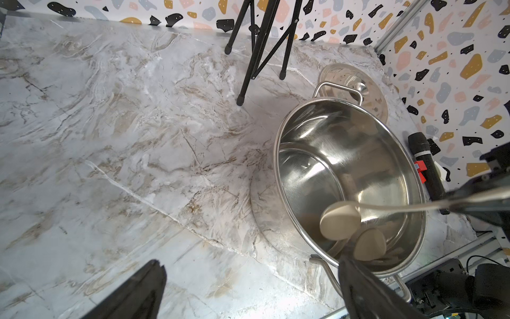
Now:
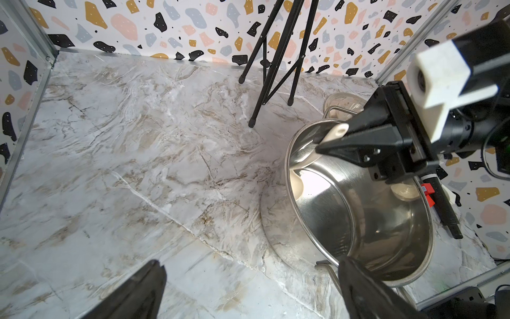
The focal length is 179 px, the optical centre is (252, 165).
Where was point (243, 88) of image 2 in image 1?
[230, 59]
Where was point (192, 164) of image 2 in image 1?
[176, 148]
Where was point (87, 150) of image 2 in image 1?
[54, 137]
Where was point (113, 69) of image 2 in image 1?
[75, 38]
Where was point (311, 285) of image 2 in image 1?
[302, 267]
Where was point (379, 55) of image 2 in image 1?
[380, 19]
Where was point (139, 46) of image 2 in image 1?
[105, 8]
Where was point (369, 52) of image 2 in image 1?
[370, 15]
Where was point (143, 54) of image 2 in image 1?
[111, 19]
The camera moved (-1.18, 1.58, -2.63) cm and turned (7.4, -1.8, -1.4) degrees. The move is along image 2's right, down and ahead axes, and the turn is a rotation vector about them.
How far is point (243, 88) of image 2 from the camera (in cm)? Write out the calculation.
Match in image 1: (230, 59)
Lens distortion: small, but non-square pixels can throw off triangulation
Estimated depth: about 56.6 cm
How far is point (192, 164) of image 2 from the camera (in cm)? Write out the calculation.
Match in image 1: (176, 148)
Lens distortion: small
Corrected for the turn = (176, 148) rotated by (-7.4, 1.8, 1.4) degrees = (183, 169)
Shift in x = 183 - 192 = -9 px, too small to triangulate
Estimated depth: about 41.3 cm
